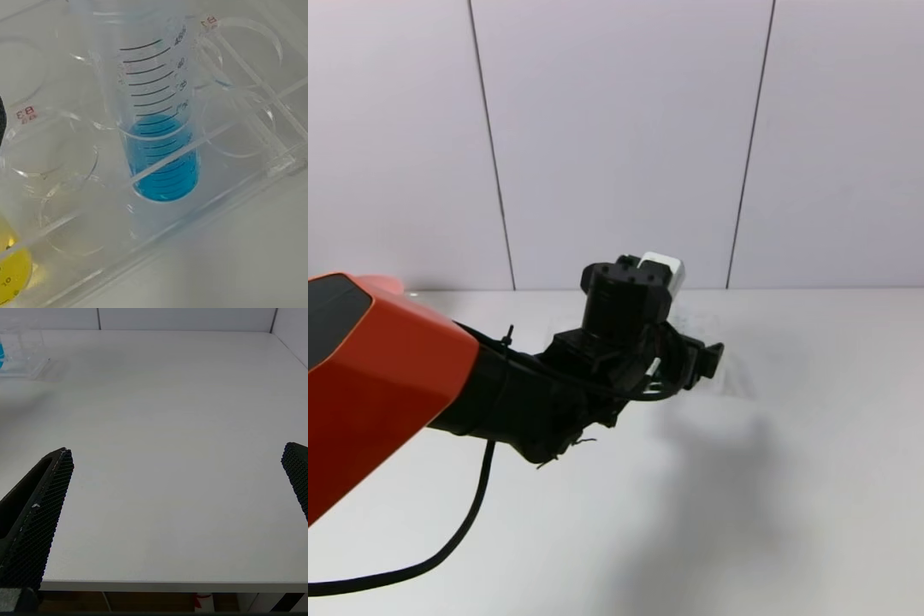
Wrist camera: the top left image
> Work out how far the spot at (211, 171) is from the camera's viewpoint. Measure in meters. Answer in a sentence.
Relative to the camera, the spot at (211, 171) sits at a depth of 0.231m.
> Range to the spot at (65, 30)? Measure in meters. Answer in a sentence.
The z-distance from the camera to the spot at (65, 30) is 0.269m.
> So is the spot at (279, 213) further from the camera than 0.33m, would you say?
No.
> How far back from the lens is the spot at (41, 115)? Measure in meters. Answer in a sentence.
From the viewpoint of this photo, the spot at (41, 115) is 0.244m away.
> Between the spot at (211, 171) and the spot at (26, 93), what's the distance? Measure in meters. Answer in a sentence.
Taking depth into account, the spot at (211, 171) and the spot at (26, 93) are 0.104m apart.
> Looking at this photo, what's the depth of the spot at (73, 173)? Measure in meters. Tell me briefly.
The depth at the spot at (73, 173) is 0.230m.
